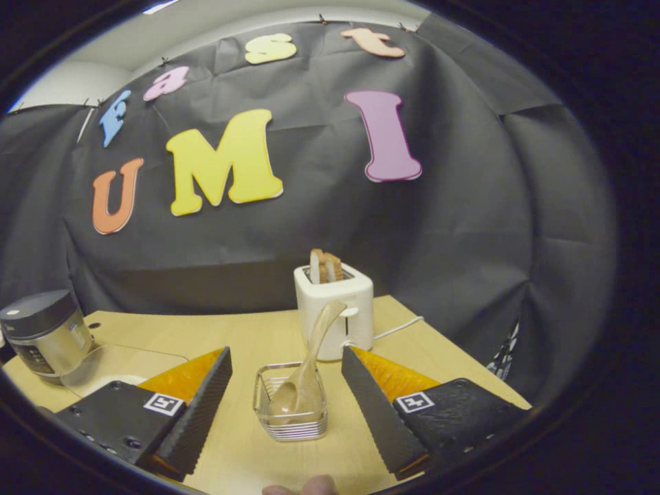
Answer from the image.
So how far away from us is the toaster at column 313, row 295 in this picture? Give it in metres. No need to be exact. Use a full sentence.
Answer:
Relative to the camera, the toaster at column 313, row 295 sits at a depth of 0.34 m.
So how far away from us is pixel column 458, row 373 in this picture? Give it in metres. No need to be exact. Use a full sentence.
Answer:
Relative to the camera, pixel column 458, row 373 sits at a depth of 0.28 m.
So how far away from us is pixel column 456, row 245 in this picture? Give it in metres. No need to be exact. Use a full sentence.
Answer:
Relative to the camera, pixel column 456, row 245 sits at a depth of 0.58 m.
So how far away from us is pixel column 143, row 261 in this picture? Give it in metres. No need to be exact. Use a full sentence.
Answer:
Relative to the camera, pixel column 143, row 261 sits at a depth of 0.55 m.
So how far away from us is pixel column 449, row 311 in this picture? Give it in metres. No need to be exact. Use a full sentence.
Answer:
Relative to the camera, pixel column 449, row 311 sits at a depth of 0.61 m.
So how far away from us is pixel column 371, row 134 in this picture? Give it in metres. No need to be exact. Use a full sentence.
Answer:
Relative to the camera, pixel column 371, row 134 sits at a depth of 0.52 m.
